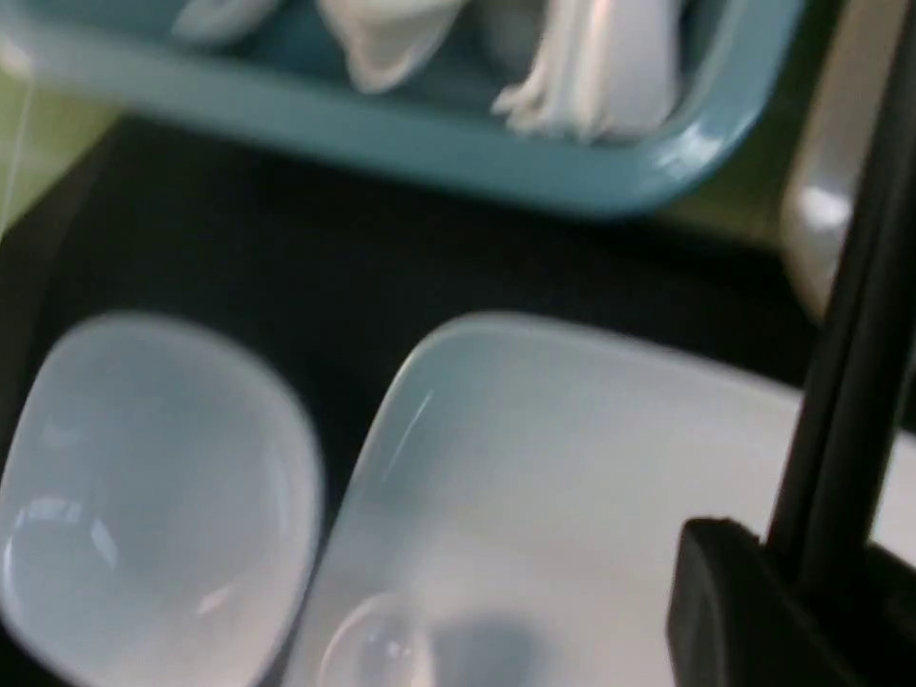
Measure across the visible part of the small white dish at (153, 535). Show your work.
True size ~ 12.1 cm
Edge pixels: (5, 471), (314, 552)
Size in the image = sqrt((314 - 5)**2 + (552 - 471)**2) = 319 px
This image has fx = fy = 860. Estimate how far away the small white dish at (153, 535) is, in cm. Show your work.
Depth = focal length * true size / size in the image = 860 * 12.1 / 319 = 32.6 cm
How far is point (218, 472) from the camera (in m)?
0.33
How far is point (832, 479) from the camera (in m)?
0.10
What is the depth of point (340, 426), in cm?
32.1
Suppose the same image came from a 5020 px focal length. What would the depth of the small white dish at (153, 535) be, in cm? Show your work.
Depth = focal length * true size / size in the image = 5020 * 12.1 / 319 = 190.4 cm
